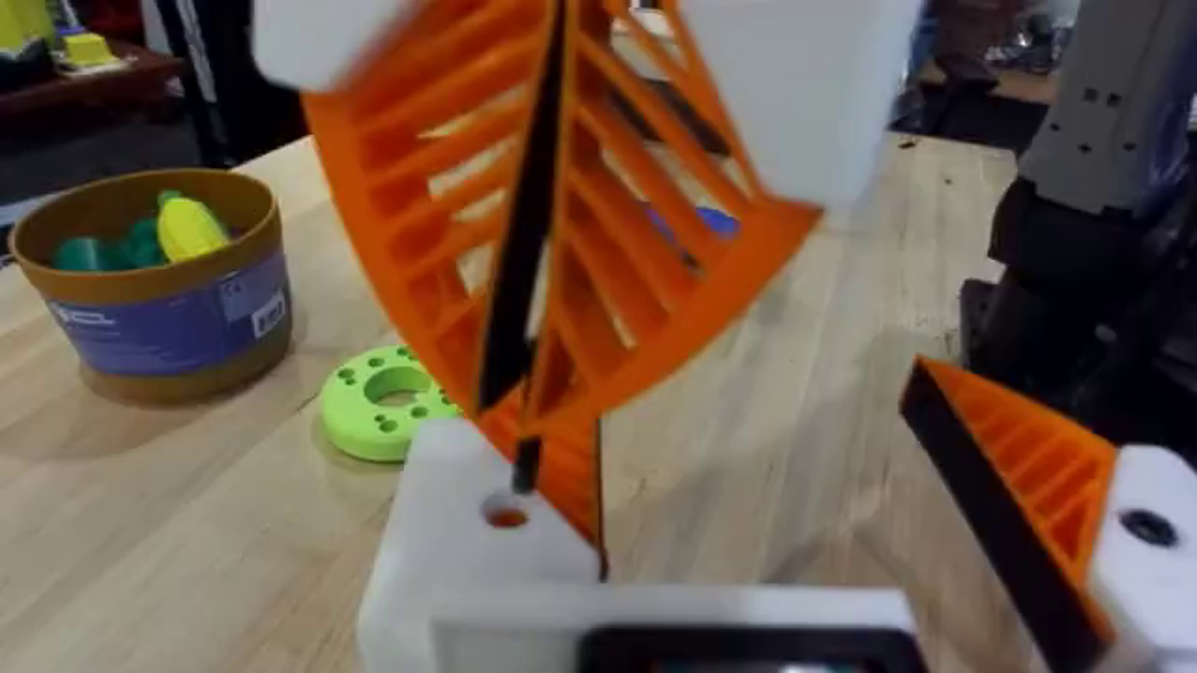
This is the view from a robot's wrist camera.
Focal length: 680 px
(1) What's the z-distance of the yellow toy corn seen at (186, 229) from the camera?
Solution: 40.4 cm
